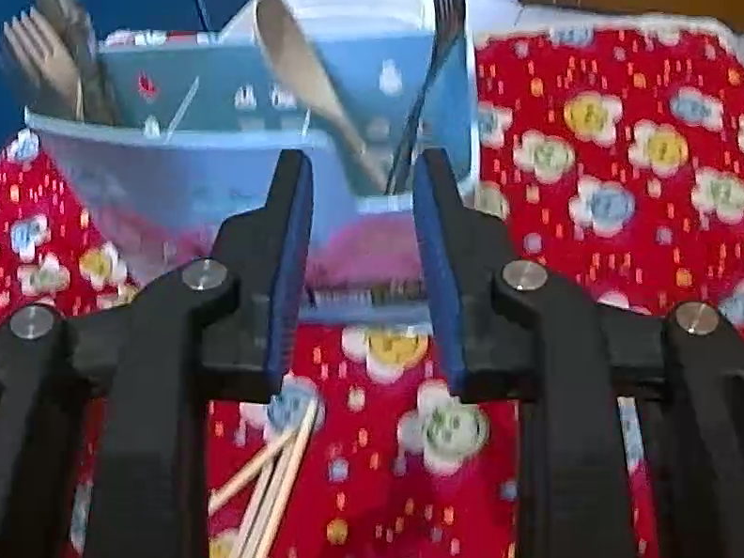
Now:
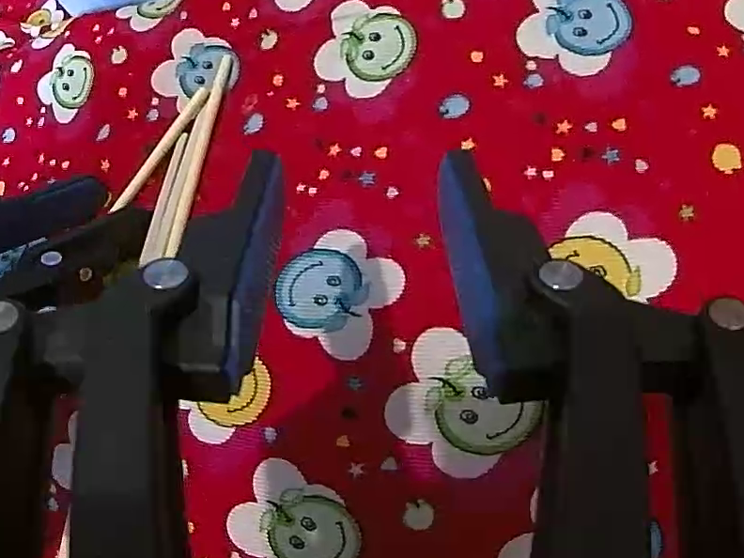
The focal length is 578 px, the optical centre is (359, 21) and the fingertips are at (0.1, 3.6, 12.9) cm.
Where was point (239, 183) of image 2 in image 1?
[322, 521]
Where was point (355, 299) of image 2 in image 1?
out of view
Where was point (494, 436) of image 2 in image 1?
out of view
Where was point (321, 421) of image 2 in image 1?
out of view
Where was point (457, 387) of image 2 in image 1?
out of view
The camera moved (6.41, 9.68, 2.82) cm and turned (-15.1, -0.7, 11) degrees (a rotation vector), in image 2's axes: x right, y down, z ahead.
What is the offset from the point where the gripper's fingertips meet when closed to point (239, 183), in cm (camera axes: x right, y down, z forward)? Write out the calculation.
Match in image 1: (322, 521)
Lens distortion: too large to triangulate
Depth by eye ≈ 19.3 cm
Right of the camera ≈ -4.2 cm
Down from the camera ≈ 5.7 cm
From the fingertips = (right, down, depth) - fingertips = (-4.2, 5.7, 19.3) - (0.1, 3.6, 12.9) = (-4.3, 2.1, 6.4) cm
Between the fingers? no
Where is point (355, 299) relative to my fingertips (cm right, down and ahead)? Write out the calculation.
Match in image 1: out of view, so can't triangulate
Depth by eye ≈ 15.0 cm
Right of the camera ≈ -0.1 cm
Down from the camera ≈ 7.9 cm
From the fingertips = (right, down, depth) - fingertips = (-0.1, 7.9, 15.0) - (0.1, 3.6, 12.9) = (-0.2, 4.3, 2.1) cm
Between the fingers? no
